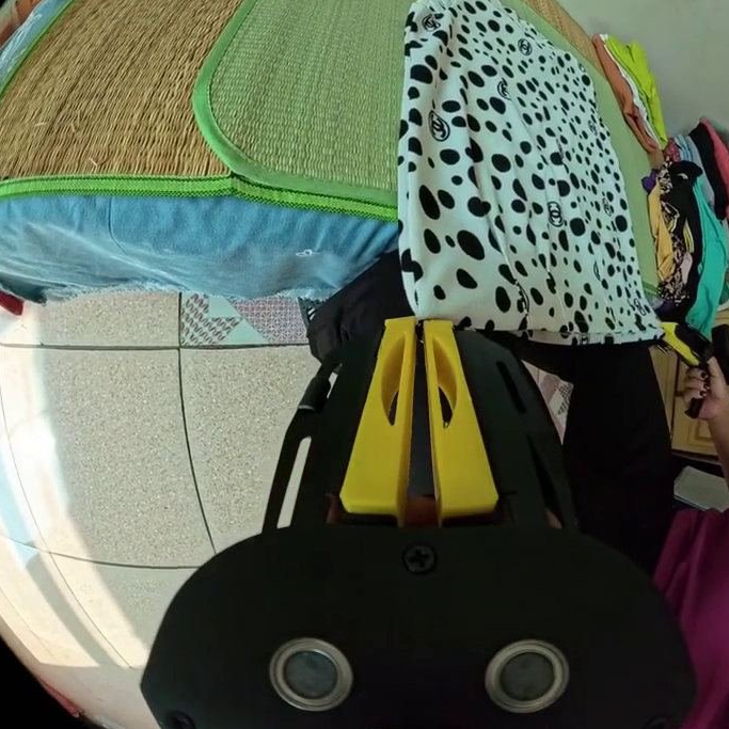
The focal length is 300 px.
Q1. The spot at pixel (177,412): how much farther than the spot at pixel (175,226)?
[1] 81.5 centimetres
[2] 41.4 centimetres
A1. [2] 41.4 centimetres

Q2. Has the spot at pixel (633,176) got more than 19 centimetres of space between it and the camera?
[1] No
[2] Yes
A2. [2] Yes

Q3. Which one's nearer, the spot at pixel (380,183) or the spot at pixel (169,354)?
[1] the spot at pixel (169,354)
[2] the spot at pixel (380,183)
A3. [2] the spot at pixel (380,183)

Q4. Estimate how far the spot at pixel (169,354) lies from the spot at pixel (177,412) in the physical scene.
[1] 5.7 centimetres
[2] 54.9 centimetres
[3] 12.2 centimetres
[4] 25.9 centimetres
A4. [3] 12.2 centimetres

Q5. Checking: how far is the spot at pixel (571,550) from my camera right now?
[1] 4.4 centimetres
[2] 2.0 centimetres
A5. [1] 4.4 centimetres

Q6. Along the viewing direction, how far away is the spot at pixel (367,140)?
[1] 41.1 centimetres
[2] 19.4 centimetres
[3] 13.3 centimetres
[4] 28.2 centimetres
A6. [2] 19.4 centimetres

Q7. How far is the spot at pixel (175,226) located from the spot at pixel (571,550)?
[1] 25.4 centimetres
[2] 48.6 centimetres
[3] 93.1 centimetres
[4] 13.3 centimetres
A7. [1] 25.4 centimetres

